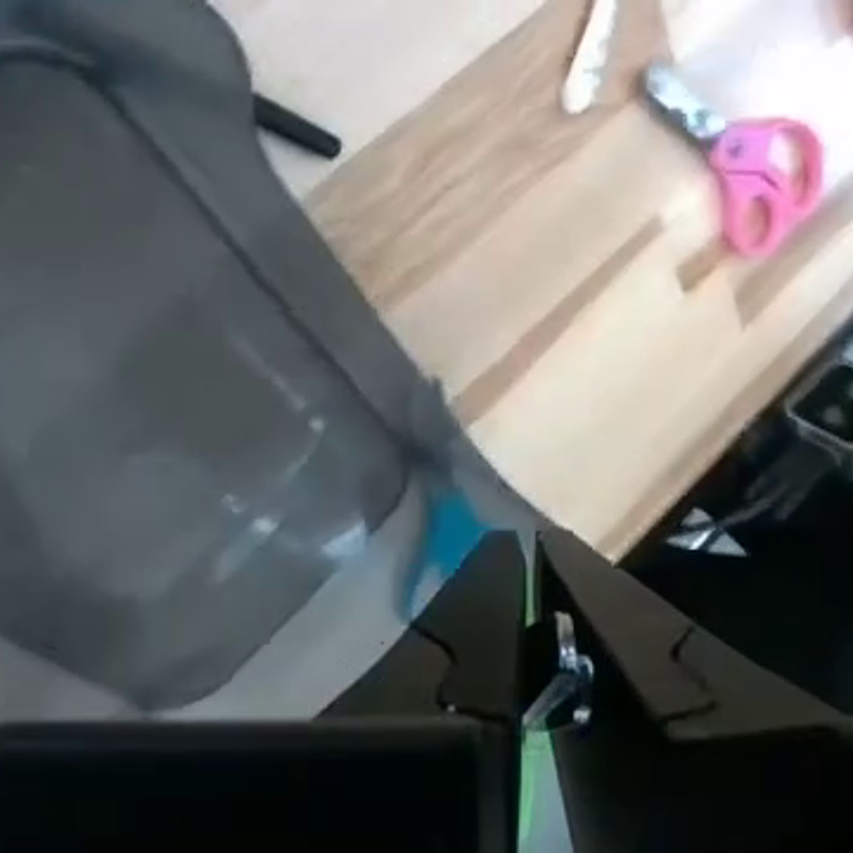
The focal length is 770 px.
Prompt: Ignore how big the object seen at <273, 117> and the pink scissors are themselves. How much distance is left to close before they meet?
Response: 12.0 cm

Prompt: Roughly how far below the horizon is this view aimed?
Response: 49 degrees

